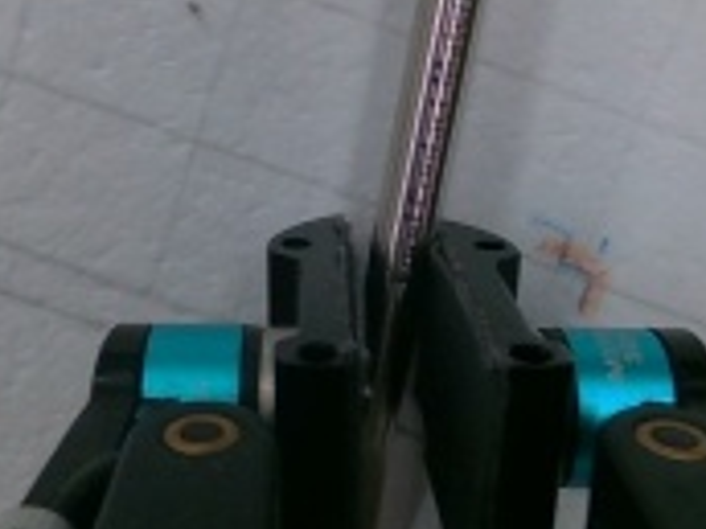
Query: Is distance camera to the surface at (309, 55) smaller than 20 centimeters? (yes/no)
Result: Yes.
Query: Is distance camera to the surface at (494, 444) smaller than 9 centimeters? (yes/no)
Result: Yes.
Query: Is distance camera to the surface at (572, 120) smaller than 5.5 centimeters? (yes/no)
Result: No.
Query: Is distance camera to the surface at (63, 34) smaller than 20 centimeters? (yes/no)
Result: Yes.
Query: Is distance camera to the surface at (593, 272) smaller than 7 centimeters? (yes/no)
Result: No.
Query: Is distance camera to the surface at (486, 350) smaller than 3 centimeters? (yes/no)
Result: No.
